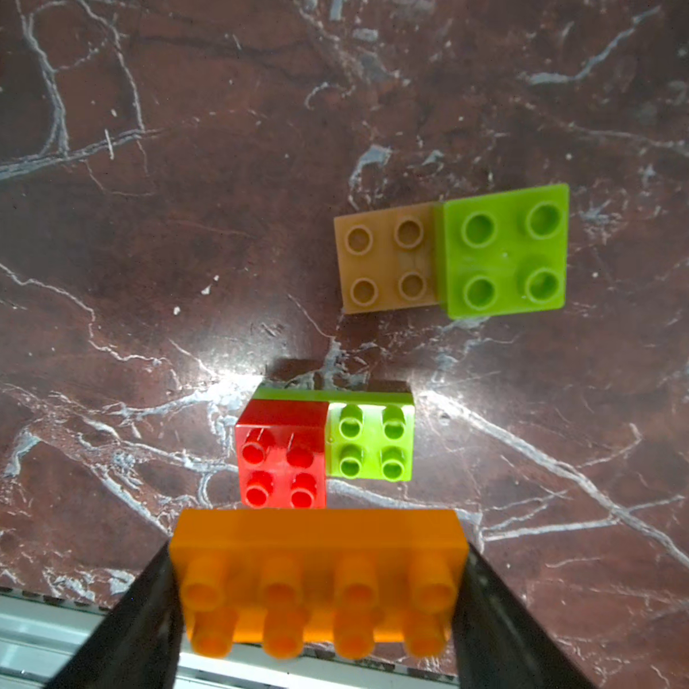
[request] Estimate how far from the lens the red brick at (279, 454) is.
[A] 8.4 centimeters [B] 38.0 centimeters [C] 22.9 centimeters [D] 13.8 centimeters
[reply] D
[request] Estimate how far from the lens the lime brick at (371, 441) is.
[A] 8.6 centimeters [B] 4.9 centimeters [C] 2.8 centimeters [D] 15.0 centimeters
[reply] D
[request] Estimate how far from the lens the orange brick at (318, 537) is.
[A] 8.4 centimeters [B] 16.3 centimeters
[reply] A
[request] Need the orange brick at (318, 537)'s length.
[A] 5.8 centimeters [B] 9.2 centimeters [C] 14.6 centimeters [D] 3.7 centimeters
[reply] A
